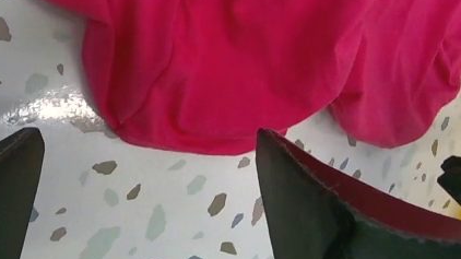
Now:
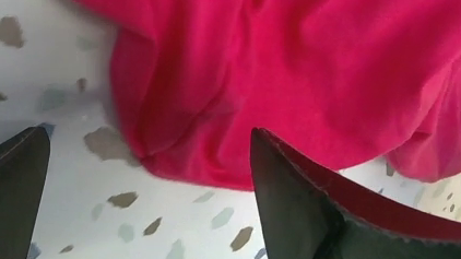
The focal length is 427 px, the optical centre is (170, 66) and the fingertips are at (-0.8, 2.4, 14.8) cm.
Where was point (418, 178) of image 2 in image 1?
[374, 143]
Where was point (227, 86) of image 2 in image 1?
[174, 60]
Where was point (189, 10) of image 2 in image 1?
[137, 2]
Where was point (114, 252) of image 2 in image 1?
[102, 215]
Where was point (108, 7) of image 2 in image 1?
[73, 3]
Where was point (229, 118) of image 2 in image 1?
[182, 88]
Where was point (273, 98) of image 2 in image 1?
[220, 69]
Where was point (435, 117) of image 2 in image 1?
[362, 78]
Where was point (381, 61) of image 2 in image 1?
[302, 30]
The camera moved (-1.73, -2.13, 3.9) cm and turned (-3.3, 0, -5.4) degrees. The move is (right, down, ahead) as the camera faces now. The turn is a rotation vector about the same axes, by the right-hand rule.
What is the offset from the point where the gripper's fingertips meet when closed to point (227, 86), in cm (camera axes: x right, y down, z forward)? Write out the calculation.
Match in image 1: (174, 60)
Lens distortion: small
With the camera's turn undone = (174, 60) rotated by (3.3, 0, 5.4) degrees = (176, 36)
Shift in x = 176 - 227 = -51 px
Pixels from centre = 176 - 170 = 6 px
Depth = (focal length * move right - pixels from centre * move ahead) / shift = (427 * (-1.73) - 6 * 3.9) / (-51) = (-738.71 - 23.4) / (-51) = -762.11 / (-51) = 14.9 cm
Right of the camera = (x - centre x) * depth / focal length = (227 - 170) * 14.9 / 427 = 2.0 cm
Down from the camera = (y - centre y) * depth / focal length = (86 - 66) * 14.9 / 427 = 0.7 cm
Offset = (right, down, depth) - fingertips = (2.0, 0.7, 14.9) - (-0.8, 2.4, 14.8) = (2.8, -1.7, 0.1) cm
Is that point where the fingertips would close? maybe
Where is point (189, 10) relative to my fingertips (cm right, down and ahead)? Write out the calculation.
Match in image 1: (137, 2)
Lens distortion: small
With the camera's turn undone = (137, 2) rotated by (3.3, 0, 5.4) degrees = (144, -26)
Shift in x = 144 - 189 = -45 px
Pixels from centre = 144 - 170 = -26 px
Depth = (focal length * move right - pixels from centre * move ahead) / shift = (427 * (-1.73) - (-26) * 3.9) / (-45) = (-738.71 - (-101.4)) / (-45) = -637.31 / (-45) = 14.2 cm
Right of the camera = (x - centre x) * depth / focal length = (189 - 170) * 14.2 / 427 = 0.6 cm
Down from the camera = (y - centre y) * depth / focal length = (10 - 66) * 14.2 / 427 = -1.9 cm
Offset = (right, down, depth) - fingertips = (0.6, -1.9, 14.2) - (-0.8, 2.4, 14.8) = (1.4, -4.3, -0.6) cm
Is that point where the fingertips would close? no
